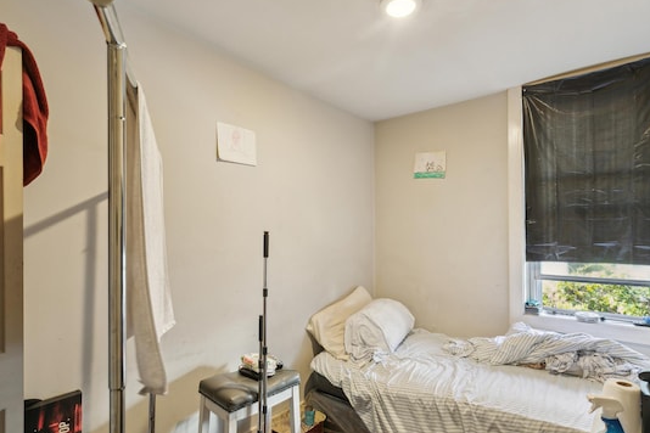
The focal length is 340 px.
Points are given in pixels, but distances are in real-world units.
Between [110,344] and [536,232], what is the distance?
2586mm

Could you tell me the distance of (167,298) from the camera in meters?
1.34

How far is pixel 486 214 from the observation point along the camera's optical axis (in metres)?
2.61

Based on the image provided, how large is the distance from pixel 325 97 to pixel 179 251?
1610 mm

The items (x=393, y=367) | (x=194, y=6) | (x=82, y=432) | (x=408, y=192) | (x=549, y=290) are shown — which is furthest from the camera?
(x=408, y=192)

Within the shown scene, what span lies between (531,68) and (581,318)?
1.67 metres

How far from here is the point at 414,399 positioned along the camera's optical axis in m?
1.79

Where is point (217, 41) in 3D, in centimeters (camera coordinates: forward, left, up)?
(191, 59, 96)

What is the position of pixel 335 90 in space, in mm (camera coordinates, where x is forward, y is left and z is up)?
(2528, -79, 928)

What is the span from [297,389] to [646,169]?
244cm

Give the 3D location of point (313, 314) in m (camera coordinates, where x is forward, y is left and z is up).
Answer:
(2.54, 0.08, -0.74)

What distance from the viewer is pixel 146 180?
110 cm

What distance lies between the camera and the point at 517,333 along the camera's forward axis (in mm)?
2101

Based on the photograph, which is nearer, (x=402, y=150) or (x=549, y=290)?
(x=549, y=290)

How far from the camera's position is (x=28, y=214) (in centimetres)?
130

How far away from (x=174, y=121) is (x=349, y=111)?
160 cm

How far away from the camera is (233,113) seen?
2.04m

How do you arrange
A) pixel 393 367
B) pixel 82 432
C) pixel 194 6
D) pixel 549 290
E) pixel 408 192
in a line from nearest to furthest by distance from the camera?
1. pixel 82 432
2. pixel 194 6
3. pixel 393 367
4. pixel 549 290
5. pixel 408 192

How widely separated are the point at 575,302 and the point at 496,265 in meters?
0.56

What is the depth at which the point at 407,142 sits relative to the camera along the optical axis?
3.04 meters

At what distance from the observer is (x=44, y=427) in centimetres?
123

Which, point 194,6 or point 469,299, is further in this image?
point 469,299
